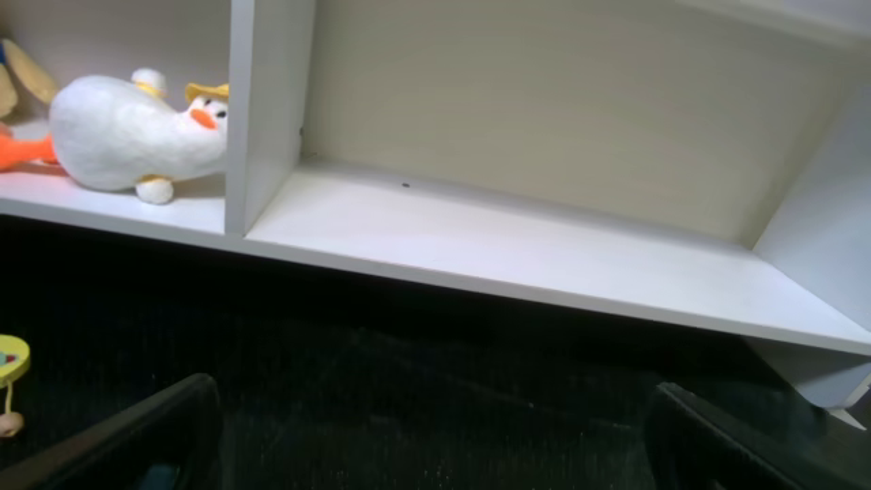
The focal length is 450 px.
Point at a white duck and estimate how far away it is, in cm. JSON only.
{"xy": [131, 144], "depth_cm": 28.3}
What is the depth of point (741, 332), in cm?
36.0
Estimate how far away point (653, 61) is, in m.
0.446
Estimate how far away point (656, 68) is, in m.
0.450
